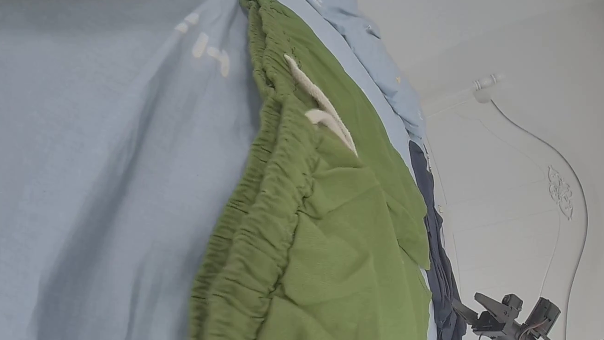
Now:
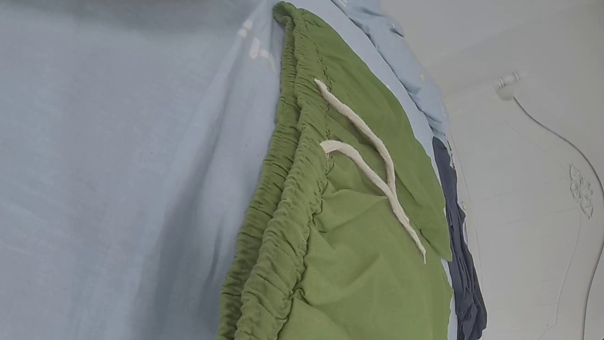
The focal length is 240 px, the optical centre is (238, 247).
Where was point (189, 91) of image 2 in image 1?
[102, 104]
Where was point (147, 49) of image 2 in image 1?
[57, 55]
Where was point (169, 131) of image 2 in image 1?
[68, 160]
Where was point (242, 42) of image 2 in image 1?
[180, 37]
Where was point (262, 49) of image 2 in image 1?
[209, 46]
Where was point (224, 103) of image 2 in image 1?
[149, 115]
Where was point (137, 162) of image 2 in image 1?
[24, 207]
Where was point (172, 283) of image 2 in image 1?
out of view
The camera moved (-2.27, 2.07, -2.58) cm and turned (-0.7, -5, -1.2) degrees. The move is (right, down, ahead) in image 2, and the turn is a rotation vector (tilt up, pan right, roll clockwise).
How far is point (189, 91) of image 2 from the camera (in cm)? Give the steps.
In image 1: (102, 104)
Lens distortion: too large to triangulate
Depth by eye ≈ 11.5 cm
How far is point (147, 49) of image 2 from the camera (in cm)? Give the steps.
In image 1: (57, 55)
Lens distortion: too large to triangulate
Depth by eye ≈ 10.4 cm
